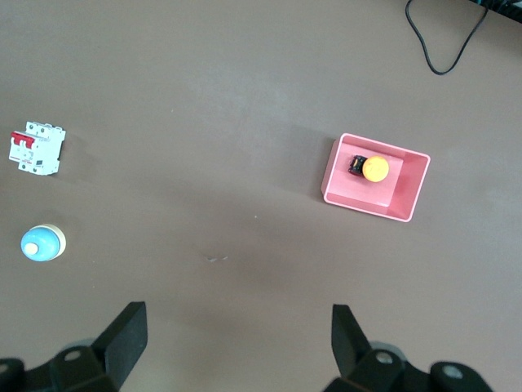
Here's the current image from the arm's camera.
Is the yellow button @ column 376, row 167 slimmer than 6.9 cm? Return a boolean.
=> True
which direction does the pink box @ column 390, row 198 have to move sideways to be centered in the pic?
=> Left
